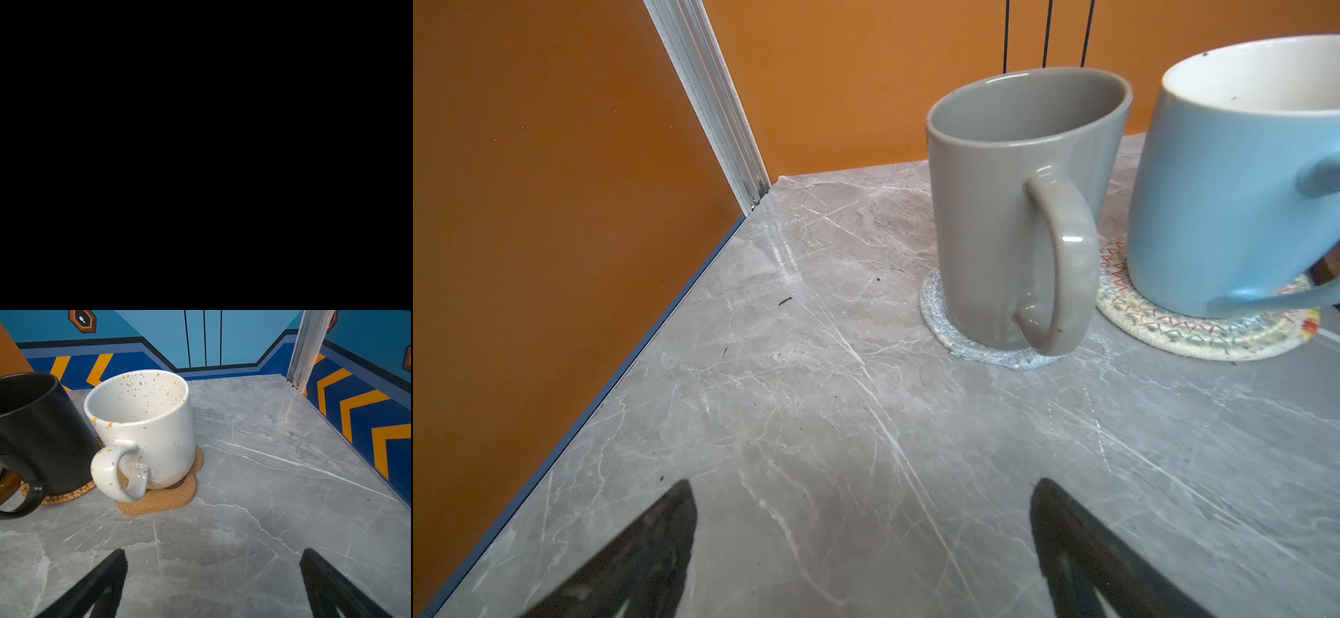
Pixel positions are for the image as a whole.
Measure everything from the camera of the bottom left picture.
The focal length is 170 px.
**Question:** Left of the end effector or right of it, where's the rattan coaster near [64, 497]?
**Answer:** That's left.

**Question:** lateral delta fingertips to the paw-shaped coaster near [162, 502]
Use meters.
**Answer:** Something like 0.058 m left.

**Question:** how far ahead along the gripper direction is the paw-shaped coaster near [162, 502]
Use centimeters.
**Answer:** Close to 9.1 cm.

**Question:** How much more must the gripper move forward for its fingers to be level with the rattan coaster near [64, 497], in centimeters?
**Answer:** Approximately 9.9 cm.

